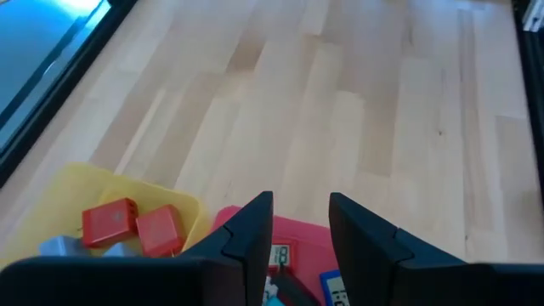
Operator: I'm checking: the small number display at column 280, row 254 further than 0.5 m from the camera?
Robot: No.
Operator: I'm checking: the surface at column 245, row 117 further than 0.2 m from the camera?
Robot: Yes.
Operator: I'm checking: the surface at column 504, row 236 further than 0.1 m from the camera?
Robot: Yes.
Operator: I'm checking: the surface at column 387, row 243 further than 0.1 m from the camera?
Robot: No.
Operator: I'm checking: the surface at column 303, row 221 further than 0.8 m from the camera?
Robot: No.
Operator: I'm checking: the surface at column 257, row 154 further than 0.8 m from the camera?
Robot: No.
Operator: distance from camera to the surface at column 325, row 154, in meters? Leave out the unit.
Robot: 0.388
